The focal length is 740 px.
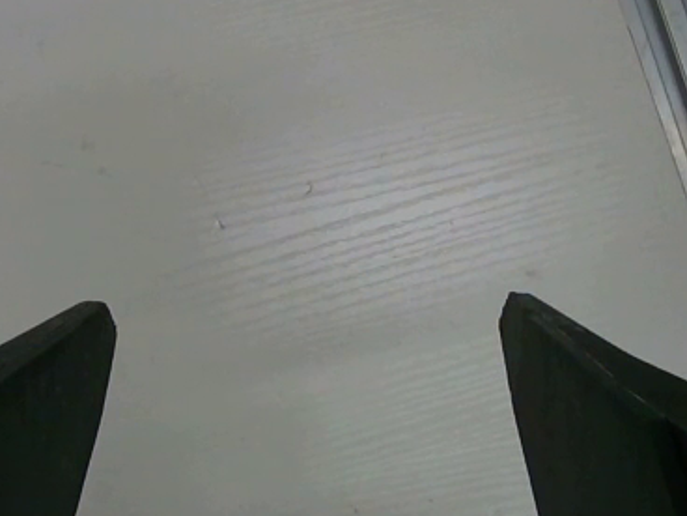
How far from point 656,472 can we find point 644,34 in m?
0.275

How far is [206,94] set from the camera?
0.301m

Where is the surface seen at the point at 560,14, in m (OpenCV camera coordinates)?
(0.089, -0.099, 0.297)

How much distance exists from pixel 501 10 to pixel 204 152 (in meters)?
0.135

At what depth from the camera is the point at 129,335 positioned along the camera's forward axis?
0.289m

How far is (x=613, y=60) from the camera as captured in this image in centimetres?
29.2

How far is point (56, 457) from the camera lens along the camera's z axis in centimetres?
11.9

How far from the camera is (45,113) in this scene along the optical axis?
0.304 metres

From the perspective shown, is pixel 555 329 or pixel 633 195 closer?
pixel 555 329

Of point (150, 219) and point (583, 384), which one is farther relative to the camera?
point (150, 219)

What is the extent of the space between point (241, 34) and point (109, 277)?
113mm

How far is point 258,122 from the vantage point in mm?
298

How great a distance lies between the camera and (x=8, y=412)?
4.01 inches

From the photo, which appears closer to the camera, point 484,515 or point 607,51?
point 484,515

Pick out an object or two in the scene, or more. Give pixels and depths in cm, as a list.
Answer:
- metal rail (684, 83): 30.9 cm

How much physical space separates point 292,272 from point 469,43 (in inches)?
4.61

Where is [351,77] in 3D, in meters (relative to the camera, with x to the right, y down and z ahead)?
(0.003, -0.074, 0.298)

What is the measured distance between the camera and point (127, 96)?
303mm
